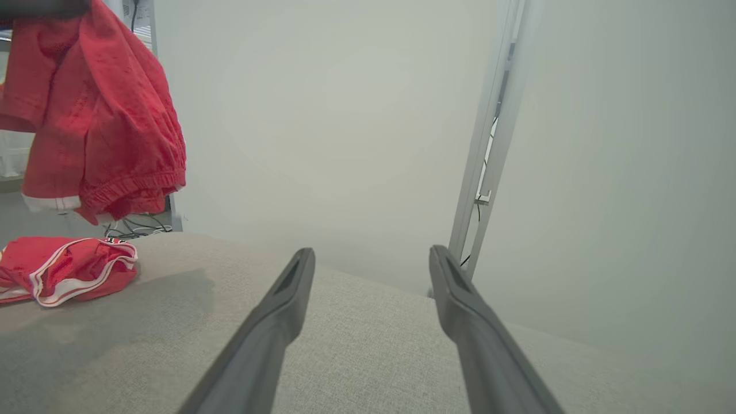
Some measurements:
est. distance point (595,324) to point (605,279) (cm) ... 10.6
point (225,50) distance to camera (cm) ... 75.6
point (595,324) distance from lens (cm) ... 58.0
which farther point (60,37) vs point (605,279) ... point (605,279)
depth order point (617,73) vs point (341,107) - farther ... point (341,107)
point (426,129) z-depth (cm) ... 62.1
